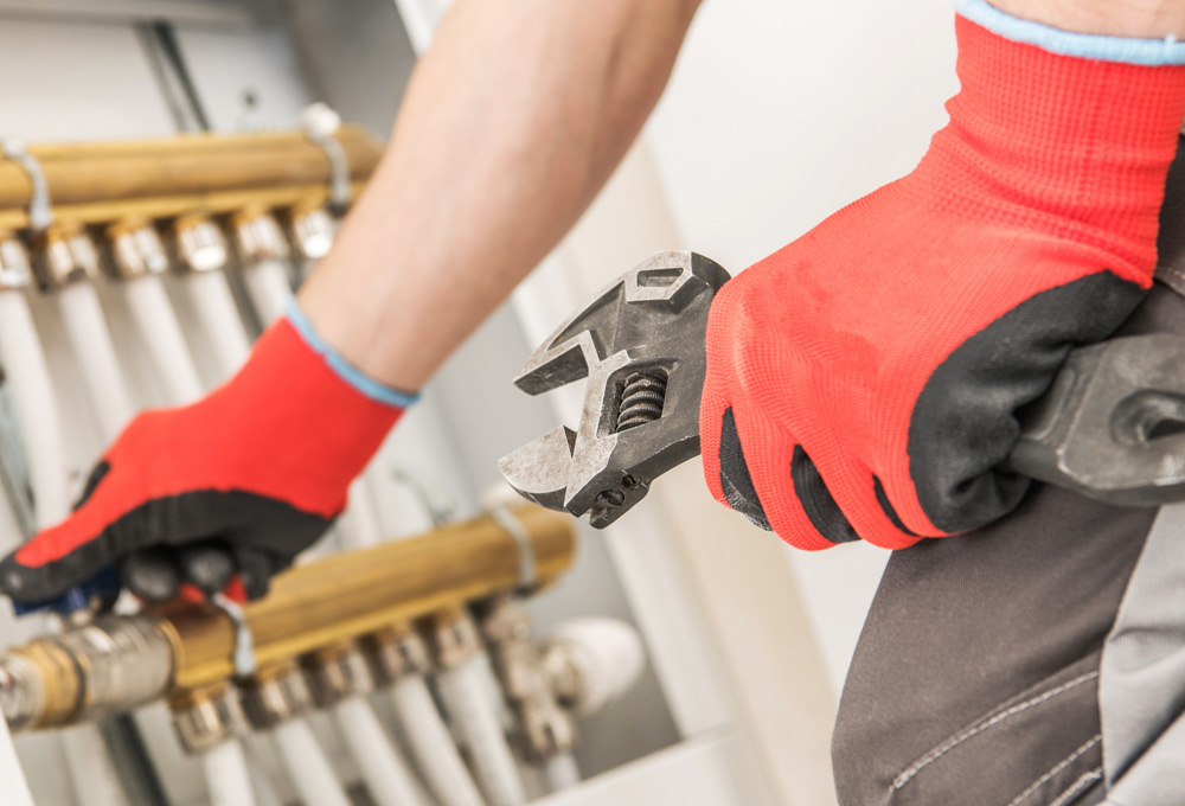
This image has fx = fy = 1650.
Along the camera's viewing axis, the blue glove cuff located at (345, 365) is 75.5 centimetres out.
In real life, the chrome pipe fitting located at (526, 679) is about 9.5 centimetres long.
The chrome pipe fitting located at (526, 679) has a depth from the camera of 93.3 centimetres.
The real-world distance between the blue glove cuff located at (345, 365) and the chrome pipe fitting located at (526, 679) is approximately 26.0 centimetres.
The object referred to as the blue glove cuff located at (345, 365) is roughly 7.0 centimetres long.
